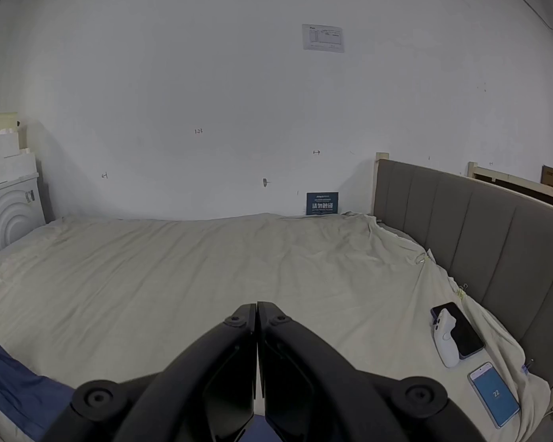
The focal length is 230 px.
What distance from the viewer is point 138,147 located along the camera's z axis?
41.43 inches

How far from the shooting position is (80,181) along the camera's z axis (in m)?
1.080

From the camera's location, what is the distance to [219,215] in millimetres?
1207

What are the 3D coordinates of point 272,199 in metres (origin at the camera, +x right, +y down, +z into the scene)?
(-0.021, -0.112, 1.197)

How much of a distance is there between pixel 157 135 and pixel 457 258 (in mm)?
1398

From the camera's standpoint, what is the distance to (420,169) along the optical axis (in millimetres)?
723

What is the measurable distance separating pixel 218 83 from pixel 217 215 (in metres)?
0.708

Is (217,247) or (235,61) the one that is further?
(235,61)

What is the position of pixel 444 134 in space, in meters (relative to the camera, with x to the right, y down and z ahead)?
(1.081, -0.523, 1.108)

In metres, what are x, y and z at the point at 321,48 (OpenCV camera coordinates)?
(0.252, -0.895, 0.935)

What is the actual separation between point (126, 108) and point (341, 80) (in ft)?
3.916

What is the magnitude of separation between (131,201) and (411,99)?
1760mm

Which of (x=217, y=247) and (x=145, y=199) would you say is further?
(x=145, y=199)

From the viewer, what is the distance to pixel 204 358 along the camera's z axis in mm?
62

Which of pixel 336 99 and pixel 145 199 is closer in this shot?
pixel 336 99

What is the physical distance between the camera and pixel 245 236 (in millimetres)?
925

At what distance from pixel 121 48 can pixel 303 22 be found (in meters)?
1.059

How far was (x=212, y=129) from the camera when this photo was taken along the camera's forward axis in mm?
1055

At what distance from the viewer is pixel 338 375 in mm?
56

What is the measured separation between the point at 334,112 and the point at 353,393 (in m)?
1.213

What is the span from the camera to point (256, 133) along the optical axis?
1.079m
